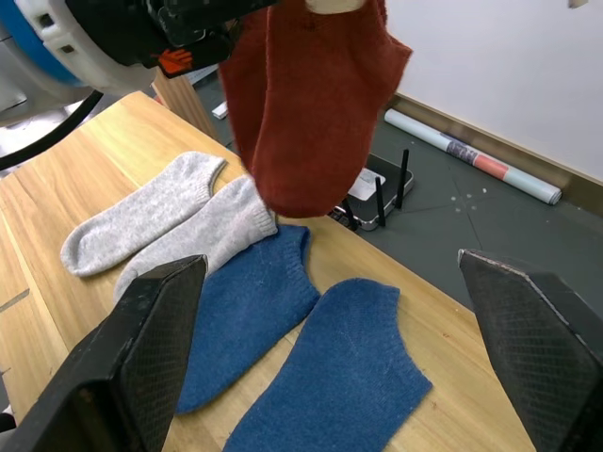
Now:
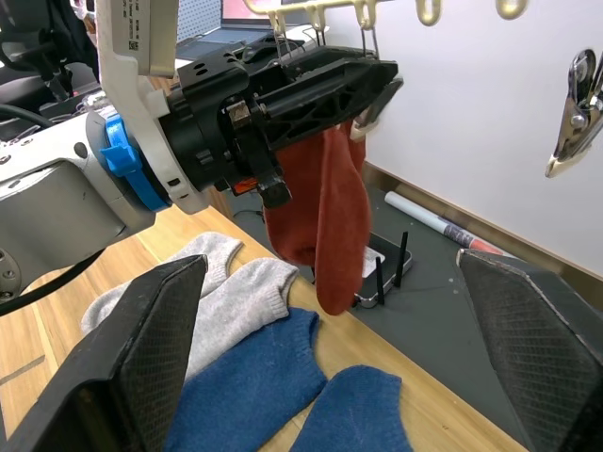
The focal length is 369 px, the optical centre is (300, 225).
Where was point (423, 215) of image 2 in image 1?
[425, 132]
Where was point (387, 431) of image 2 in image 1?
[384, 343]
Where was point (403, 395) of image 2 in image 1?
[401, 305]
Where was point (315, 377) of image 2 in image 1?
[307, 292]
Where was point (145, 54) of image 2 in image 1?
out of view
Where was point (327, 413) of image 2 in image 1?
[320, 328]
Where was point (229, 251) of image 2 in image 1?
[211, 171]
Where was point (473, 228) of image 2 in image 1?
[478, 143]
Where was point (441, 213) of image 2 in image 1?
[444, 129]
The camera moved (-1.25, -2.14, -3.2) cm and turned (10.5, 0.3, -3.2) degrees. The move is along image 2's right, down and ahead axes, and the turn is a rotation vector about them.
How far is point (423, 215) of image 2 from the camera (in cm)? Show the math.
Same point in image 1: (425, 132)
Lens distortion: small
Corrected for the turn = (425, 132) rotated by (-10.5, -0.3, 3.2) degrees = (423, 208)
Disparity in y = 208 − 215 = -7 px, too small to triangulate
Depth by eye ≈ 116.3 cm
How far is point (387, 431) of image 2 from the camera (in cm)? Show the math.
Same point in image 1: (384, 343)
Lens distortion: small
Corrected for the turn = (384, 343) rotated by (-10.5, -0.3, 3.2) degrees = (380, 428)
Disparity in x = 380 − 387 = -7 px, too small to triangulate
Depth by eye ≈ 25.6 cm
